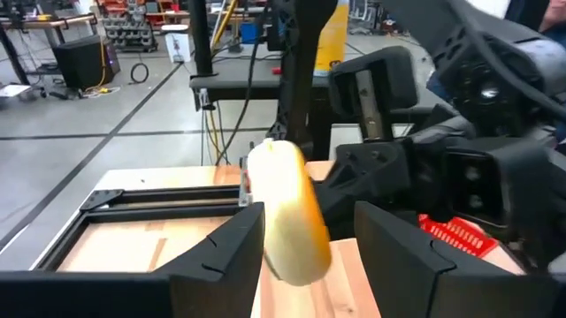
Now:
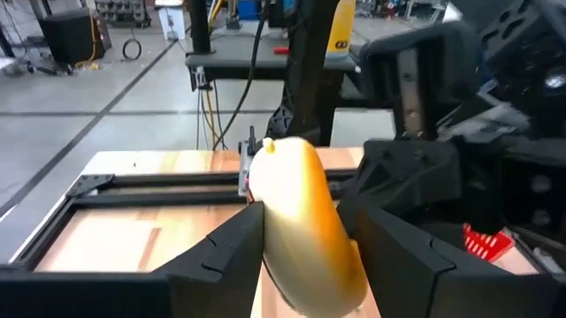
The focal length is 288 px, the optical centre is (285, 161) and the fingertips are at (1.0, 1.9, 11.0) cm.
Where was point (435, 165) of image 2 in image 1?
[387, 161]
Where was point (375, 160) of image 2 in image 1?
[344, 161]
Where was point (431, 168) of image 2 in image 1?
[384, 164]
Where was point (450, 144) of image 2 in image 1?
[400, 144]
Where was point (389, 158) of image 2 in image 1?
[354, 159]
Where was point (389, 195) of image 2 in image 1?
[353, 189]
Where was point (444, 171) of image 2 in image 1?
[395, 166]
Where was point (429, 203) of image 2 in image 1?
[390, 196]
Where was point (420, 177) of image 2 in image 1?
[375, 172]
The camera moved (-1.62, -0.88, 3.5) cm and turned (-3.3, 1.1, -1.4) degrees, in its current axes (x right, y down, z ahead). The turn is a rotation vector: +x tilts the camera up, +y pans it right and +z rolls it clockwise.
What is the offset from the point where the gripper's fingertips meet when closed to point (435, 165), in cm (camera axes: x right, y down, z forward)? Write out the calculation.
Match in image 1: (387, 161)
Lens distortion: small
Corrected for the turn = (387, 161) rotated by (3.3, -1.1, 1.4) degrees = (381, 147)
Disparity in x = 381 - 435 = -54 px
Pixels from centre = 381 - 285 = 96 px
Depth = (focal length × move right - pixels from centre × move ahead) / disparity = (288 × (-1.62) - 96 × 3.5) / (-54) = (-466.56 - 336) / (-54) = -802.56 / (-54) = 14.9 cm
Right of the camera = (x - centre x) × depth / focal length = (435 - 285) × 14.9 / 288 = 7.8 cm
Down from the camera = (y - centre y) × depth / focal length = (165 - 161) × 14.9 / 288 = 0.2 cm
From the fingertips = (right, down, depth) - fingertips = (7.8, 0.2, 14.9) - (1.0, 1.9, 11.0) = (6.8, -1.7, 3.9) cm
Would closing now pinch that exact spot? no
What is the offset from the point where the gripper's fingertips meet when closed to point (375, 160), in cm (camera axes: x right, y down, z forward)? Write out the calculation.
Match in image 1: (344, 161)
Lens distortion: small
Corrected for the turn = (344, 161) rotated by (3.3, -1.1, 1.4) degrees = (339, 146)
Disparity in x = 339 - 375 = -36 px
Pixels from centre = 339 - 285 = 54 px
Depth = (focal length × move right - pixels from centre × move ahead) / disparity = (288 × (-1.62) - 54 × 3.5) / (-36) = (-466.56 - 189) / (-36) = -655.56 / (-36) = 18.2 cm
Right of the camera = (x - centre x) × depth / focal length = (375 - 285) × 18.2 / 288 = 5.7 cm
Down from the camera = (y - centre y) × depth / focal length = (160 - 161) × 18.2 / 288 = -0.1 cm
From the fingertips = (right, down, depth) - fingertips = (5.7, -0.1, 18.2) - (1.0, 1.9, 11.0) = (4.7, -2.0, 7.2) cm
Would closing now pinch that exact spot? no
